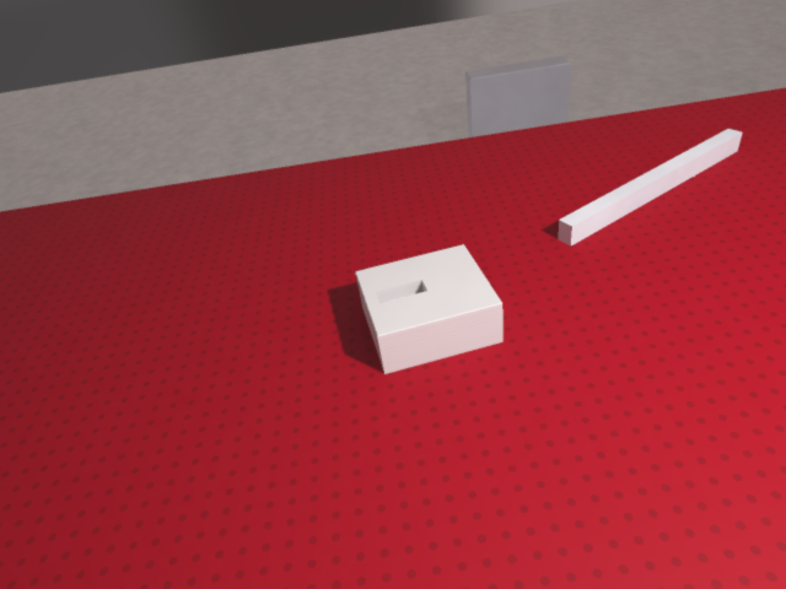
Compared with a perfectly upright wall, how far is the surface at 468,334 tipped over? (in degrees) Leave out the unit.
0
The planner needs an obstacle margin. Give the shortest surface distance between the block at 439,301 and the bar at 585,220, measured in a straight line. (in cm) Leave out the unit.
7.7
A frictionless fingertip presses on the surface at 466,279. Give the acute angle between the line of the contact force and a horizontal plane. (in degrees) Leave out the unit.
90
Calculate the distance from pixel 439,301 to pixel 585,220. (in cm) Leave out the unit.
13.7
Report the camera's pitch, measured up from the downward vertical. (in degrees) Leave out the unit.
52
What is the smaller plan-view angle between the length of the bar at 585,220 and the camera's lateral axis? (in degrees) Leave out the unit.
34
